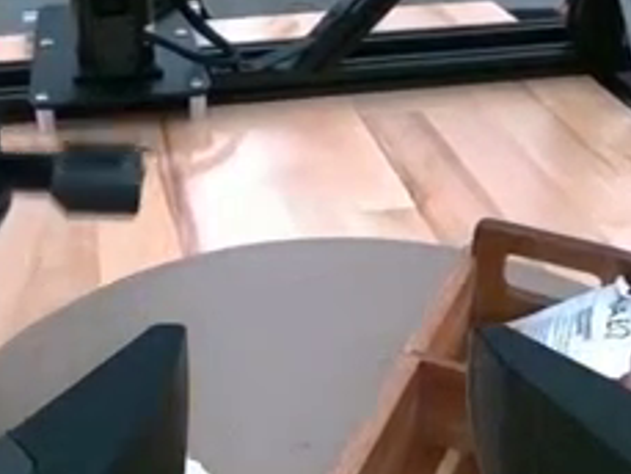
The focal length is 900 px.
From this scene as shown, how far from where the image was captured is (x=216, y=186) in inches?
21.54

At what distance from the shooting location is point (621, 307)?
34.4 centimetres

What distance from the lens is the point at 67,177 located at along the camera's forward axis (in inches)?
12.91

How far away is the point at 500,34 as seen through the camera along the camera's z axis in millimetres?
729

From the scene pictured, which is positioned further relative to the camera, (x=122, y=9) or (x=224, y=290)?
(x=122, y=9)

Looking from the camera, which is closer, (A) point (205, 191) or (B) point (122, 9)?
(A) point (205, 191)

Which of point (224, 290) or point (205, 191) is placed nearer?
point (224, 290)

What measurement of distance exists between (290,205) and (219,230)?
4.9 cm

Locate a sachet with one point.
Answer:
(574,323)

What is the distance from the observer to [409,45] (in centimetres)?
70.4

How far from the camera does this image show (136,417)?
7.9 centimetres

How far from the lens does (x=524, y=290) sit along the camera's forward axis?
404 millimetres

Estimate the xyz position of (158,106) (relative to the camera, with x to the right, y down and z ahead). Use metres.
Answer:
(-0.113, -0.094, 0.630)

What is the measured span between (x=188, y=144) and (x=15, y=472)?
21.05 inches

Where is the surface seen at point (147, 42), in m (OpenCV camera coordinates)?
(-0.122, -0.140, 0.632)

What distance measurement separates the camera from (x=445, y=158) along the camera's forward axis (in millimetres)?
586

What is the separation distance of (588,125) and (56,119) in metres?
0.372

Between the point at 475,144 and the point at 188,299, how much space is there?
249 mm
